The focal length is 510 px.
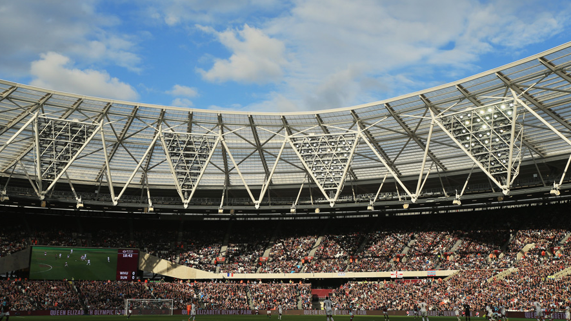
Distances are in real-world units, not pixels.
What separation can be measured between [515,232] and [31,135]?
179 feet

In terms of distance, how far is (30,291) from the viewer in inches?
2111

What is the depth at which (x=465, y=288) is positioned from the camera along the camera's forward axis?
5121cm

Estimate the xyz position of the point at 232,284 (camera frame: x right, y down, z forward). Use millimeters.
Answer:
(-6614, 15537, 63871)

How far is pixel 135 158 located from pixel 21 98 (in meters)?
16.3

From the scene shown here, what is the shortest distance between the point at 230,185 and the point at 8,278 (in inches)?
1097

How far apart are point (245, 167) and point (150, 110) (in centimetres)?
1562

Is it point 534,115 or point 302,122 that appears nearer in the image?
point 534,115

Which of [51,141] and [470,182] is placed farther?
[470,182]

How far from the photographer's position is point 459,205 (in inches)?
2592

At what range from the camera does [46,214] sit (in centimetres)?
7065

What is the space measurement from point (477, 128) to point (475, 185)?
1895 cm

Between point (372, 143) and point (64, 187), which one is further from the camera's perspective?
point (64, 187)

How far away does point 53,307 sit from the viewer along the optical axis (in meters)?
52.1

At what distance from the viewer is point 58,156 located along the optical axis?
49.4 metres

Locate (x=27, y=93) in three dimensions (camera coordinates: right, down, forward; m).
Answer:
(-23.30, -6.03, 46.28)

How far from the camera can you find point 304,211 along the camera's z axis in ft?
230

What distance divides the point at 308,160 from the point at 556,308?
2632cm

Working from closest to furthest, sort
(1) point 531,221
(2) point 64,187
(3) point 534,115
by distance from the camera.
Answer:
1. (3) point 534,115
2. (1) point 531,221
3. (2) point 64,187

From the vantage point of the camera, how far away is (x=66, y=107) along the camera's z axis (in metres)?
49.4

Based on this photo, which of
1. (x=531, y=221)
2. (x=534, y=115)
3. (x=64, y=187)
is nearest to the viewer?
(x=534, y=115)

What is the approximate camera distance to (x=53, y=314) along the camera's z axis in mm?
50733

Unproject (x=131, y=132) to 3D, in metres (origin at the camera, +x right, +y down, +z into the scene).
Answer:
(-16.69, -3.05, 55.58)
